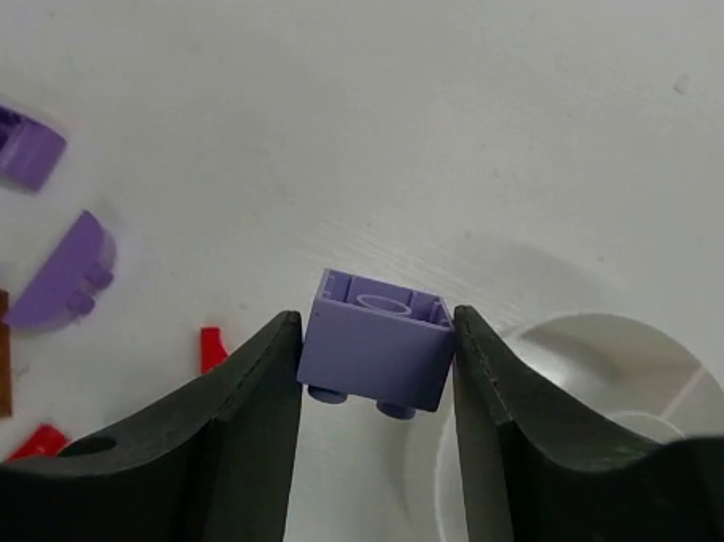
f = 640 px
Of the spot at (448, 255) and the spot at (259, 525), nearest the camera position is the spot at (259, 525).
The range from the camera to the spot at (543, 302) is 0.374 m.
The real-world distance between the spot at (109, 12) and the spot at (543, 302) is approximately 0.306 m.
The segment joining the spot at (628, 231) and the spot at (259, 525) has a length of 0.352 m.
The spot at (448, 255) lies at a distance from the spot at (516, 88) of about 0.122 m.
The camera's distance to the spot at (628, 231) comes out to 0.392 m.
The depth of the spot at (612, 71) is 0.413 m.
